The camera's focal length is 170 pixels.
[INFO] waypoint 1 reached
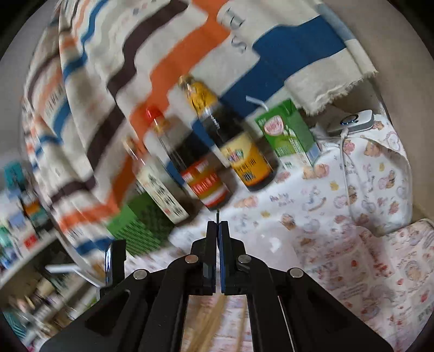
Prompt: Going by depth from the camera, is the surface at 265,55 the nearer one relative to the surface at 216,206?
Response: Yes.

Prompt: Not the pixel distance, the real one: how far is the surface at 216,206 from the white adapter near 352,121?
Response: 310 mm.

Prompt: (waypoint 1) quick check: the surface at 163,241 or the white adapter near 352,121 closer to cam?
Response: The white adapter near 352,121.

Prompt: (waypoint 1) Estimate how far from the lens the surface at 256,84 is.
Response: 257 mm.

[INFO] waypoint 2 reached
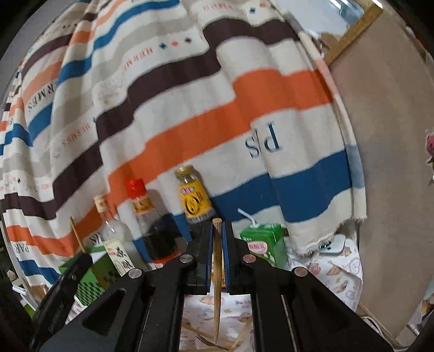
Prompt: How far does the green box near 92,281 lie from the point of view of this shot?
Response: 234 mm.

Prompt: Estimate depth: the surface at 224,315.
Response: 256 mm.

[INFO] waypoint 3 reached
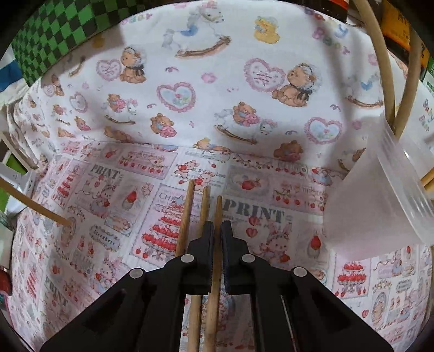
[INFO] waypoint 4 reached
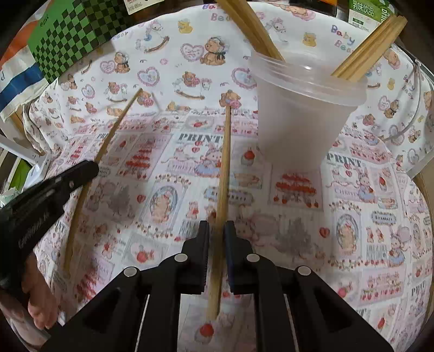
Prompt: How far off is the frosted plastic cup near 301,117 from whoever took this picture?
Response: 95 mm.

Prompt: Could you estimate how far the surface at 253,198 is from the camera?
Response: 144 mm.

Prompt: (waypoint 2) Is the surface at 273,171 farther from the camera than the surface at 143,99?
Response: No.

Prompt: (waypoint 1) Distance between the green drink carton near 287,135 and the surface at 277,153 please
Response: 51 mm.

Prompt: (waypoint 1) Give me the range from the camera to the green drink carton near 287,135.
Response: 233 mm.

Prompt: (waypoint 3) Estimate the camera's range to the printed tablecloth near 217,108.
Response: 130 mm.

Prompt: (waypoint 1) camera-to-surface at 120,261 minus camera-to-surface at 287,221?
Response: -61 mm.

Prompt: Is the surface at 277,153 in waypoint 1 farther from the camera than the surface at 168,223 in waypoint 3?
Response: Yes.

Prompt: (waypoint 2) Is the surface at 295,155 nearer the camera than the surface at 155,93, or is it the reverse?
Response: The surface at 295,155.

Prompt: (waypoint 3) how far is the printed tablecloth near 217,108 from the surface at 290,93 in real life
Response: 61 mm.

